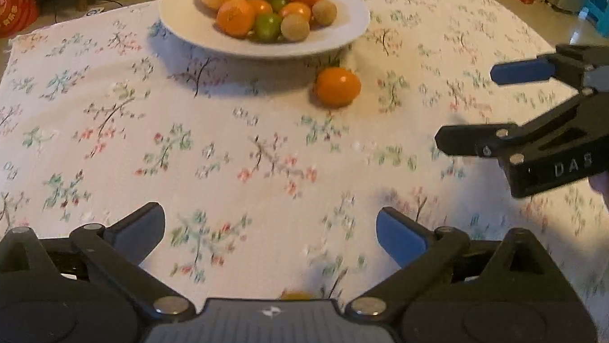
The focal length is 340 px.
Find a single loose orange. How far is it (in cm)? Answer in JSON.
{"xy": [338, 86], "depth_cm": 26.9}
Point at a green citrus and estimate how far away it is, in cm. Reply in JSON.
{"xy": [268, 25], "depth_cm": 31.5}
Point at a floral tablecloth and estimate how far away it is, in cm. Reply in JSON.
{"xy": [209, 147], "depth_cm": 24.4}
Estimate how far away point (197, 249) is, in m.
0.189
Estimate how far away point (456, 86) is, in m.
0.304
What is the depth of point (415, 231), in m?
0.102
